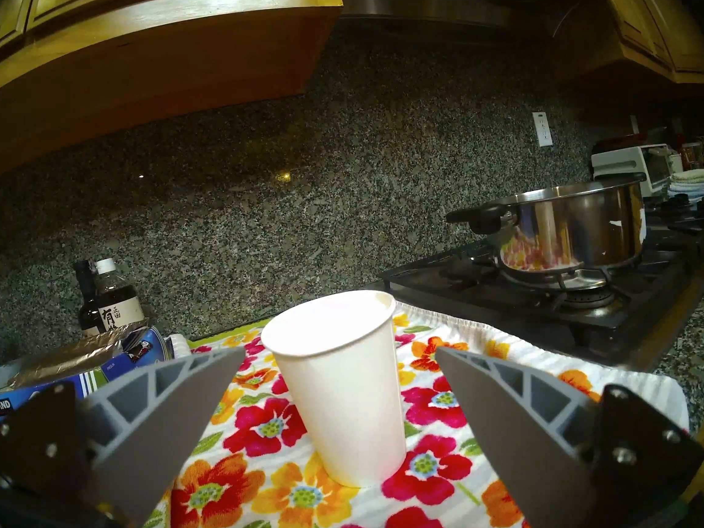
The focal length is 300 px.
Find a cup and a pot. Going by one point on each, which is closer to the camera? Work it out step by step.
Cup: at (342, 390), depth ≈ 15.0 cm
Pot: at (574, 225), depth ≈ 27.3 cm
Depths: 15.0 < 27.3
Closer to the camera: cup
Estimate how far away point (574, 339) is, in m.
0.24
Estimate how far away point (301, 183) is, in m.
0.65
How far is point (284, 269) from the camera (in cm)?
65.1
